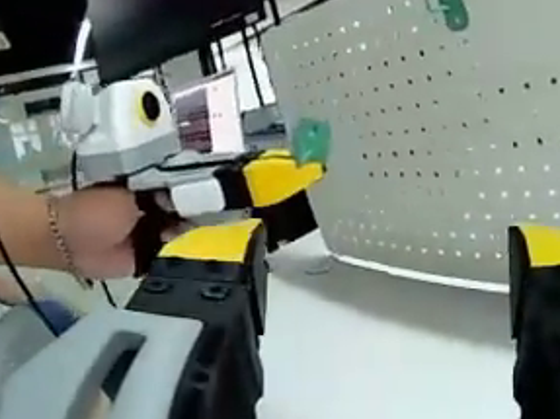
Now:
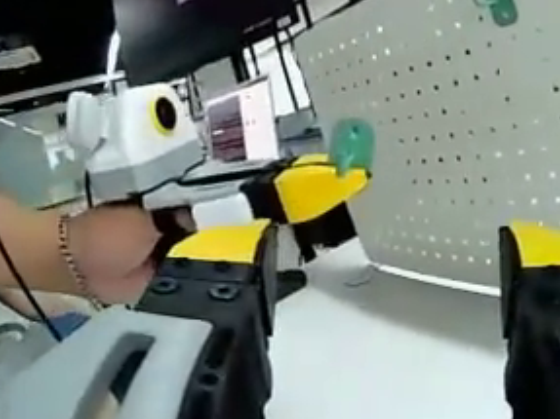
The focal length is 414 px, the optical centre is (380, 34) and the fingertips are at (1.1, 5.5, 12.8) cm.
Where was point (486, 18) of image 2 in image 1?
[440, 22]
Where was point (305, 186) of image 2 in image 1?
[269, 175]
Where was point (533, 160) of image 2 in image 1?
[483, 157]
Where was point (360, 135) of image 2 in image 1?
[318, 133]
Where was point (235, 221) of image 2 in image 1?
[211, 207]
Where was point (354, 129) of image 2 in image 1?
[313, 128]
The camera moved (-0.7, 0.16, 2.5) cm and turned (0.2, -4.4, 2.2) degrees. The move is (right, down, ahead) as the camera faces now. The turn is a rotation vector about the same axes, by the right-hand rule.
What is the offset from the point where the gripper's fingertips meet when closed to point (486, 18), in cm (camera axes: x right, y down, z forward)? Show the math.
Match in image 1: (440, 22)
Lens distortion: too large to triangulate
Depth ≈ 35.9 cm
Right of the camera ≈ 9.5 cm
Down from the camera ≈ -1.4 cm
From the fingertips = (right, down, depth) − fingertips = (9.5, -1.4, 35.9) − (1.1, 5.5, 12.8) = (8.4, -6.9, 23.1) cm
Between the fingers? no
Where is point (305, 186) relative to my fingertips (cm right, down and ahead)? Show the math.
Match in image 1: (269, 175)
Lens distortion: too large to triangulate
Depth ≈ 20.8 cm
Right of the camera ≈ -4.0 cm
Down from the camera ≈ 8.1 cm
From the fingertips = (right, down, depth) − fingertips = (-4.0, 8.1, 20.8) − (1.1, 5.5, 12.8) = (-5.1, 2.6, 8.0) cm
Between the fingers? no
